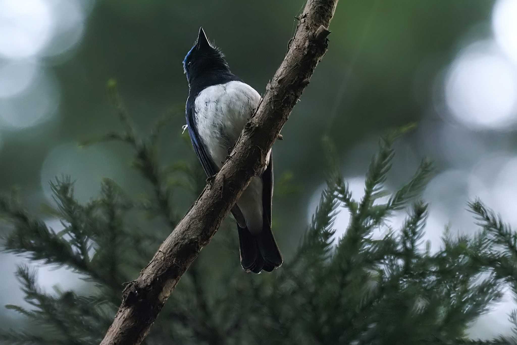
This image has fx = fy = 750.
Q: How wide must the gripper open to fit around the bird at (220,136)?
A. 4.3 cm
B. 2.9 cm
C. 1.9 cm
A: A. 4.3 cm
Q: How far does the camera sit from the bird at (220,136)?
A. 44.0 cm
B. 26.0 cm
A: A. 44.0 cm
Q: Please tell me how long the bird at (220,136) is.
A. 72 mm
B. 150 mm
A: B. 150 mm
